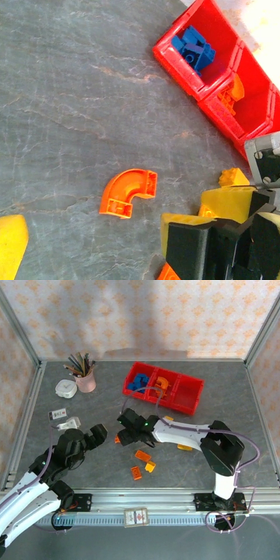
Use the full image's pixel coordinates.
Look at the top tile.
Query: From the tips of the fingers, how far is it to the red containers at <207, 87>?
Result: I'd put it at 13.4 in.
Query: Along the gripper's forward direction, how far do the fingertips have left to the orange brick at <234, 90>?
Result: 15.4 in forward.
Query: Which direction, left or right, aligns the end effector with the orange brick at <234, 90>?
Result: Right!
